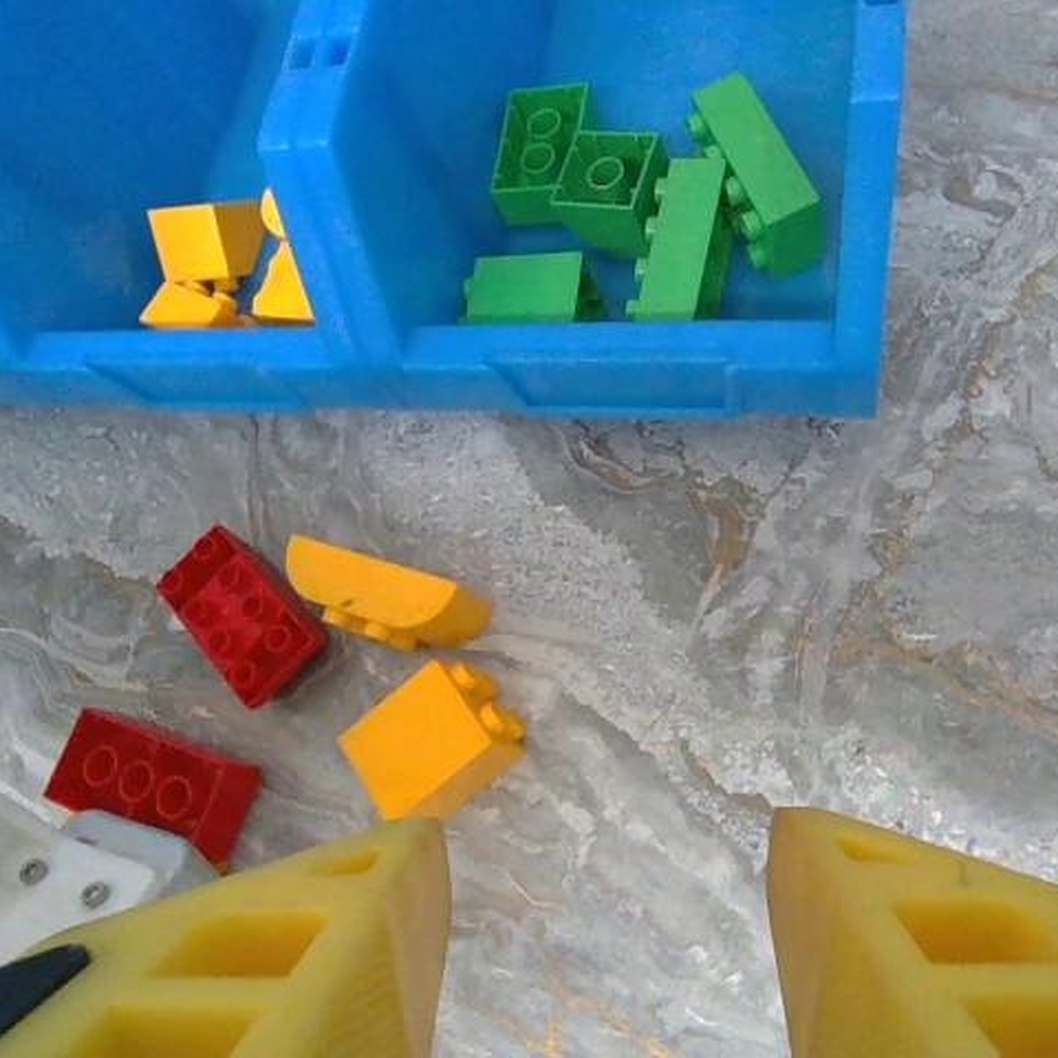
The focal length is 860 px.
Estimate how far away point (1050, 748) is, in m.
0.236
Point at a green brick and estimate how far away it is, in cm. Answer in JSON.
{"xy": [682, 270], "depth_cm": 27.4}
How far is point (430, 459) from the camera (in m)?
0.315
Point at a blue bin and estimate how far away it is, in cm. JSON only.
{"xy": [51, 120], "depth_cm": 31.2}
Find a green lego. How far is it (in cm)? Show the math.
Pixel: (776, 203)
Endpoints: (717, 83), (803, 267)
Apparent span = √((803 - 717)² + (267 - 83)²) = 203 px
Real span ≈ 7.0 cm
Distance = focal length · real span / apparent span = 860 · 7.0 / 203 = 29.7 cm
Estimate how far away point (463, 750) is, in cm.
24.4
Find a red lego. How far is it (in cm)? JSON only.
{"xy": [236, 607], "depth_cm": 29.2}
